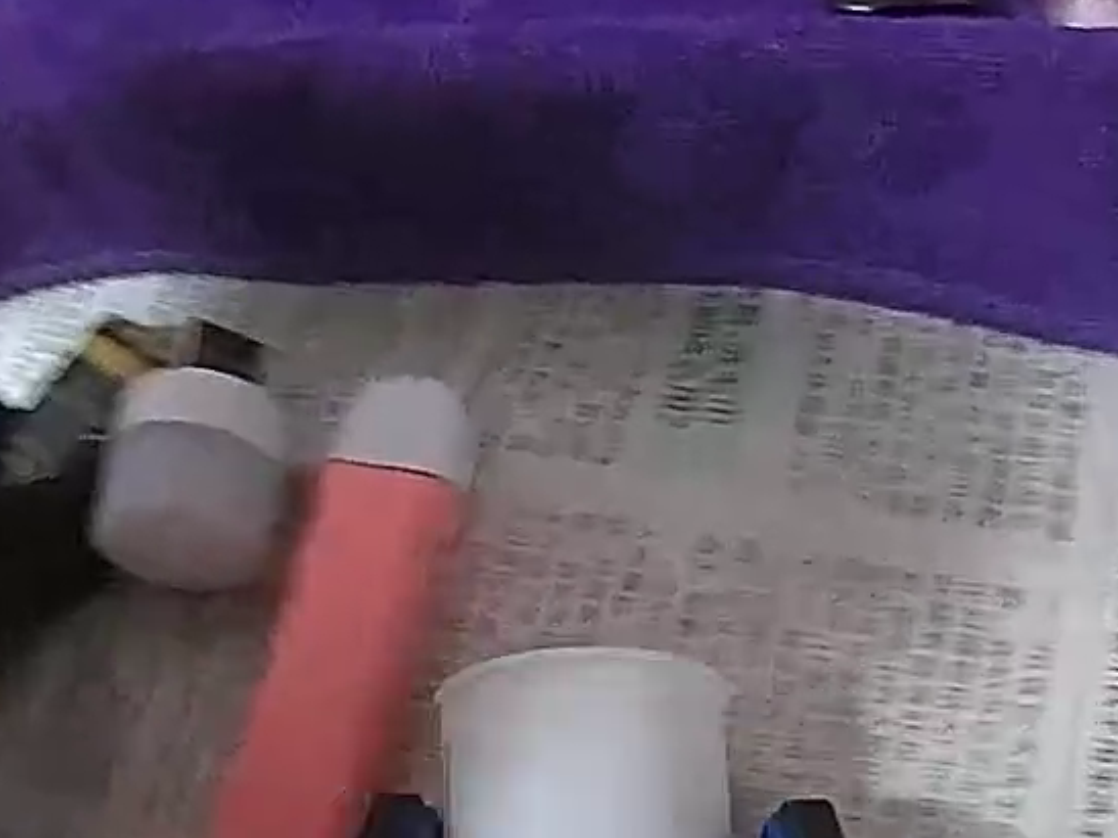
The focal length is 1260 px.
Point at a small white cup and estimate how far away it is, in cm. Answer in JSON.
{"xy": [579, 763], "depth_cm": 10.5}
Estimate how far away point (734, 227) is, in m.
0.154
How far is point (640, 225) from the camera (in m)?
0.158
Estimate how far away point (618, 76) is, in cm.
13.9
